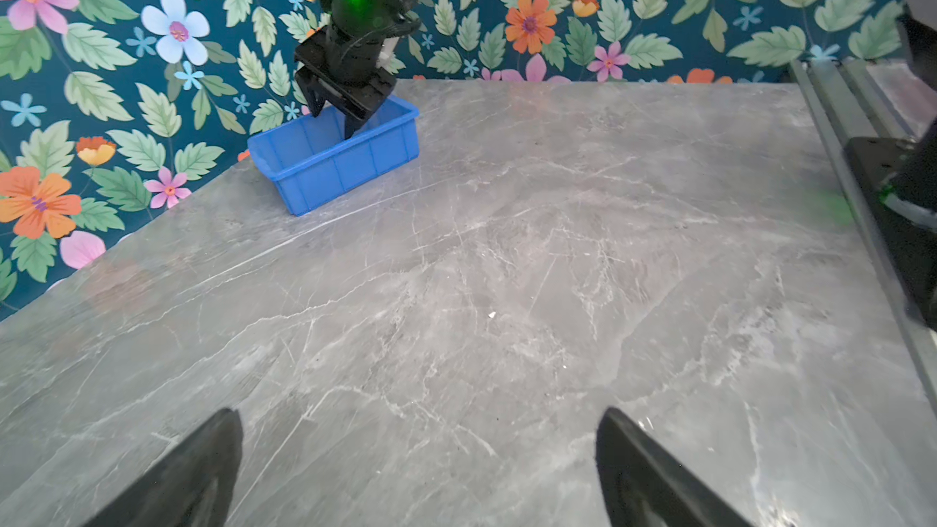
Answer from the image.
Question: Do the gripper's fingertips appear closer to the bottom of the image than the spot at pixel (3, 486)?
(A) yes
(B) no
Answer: B

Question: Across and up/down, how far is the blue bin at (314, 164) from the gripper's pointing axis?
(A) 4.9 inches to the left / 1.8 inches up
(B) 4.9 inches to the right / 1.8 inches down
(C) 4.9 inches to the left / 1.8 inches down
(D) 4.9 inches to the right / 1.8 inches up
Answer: C

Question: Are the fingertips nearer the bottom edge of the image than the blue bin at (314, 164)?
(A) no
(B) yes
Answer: B

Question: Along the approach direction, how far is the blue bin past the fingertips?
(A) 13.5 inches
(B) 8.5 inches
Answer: A

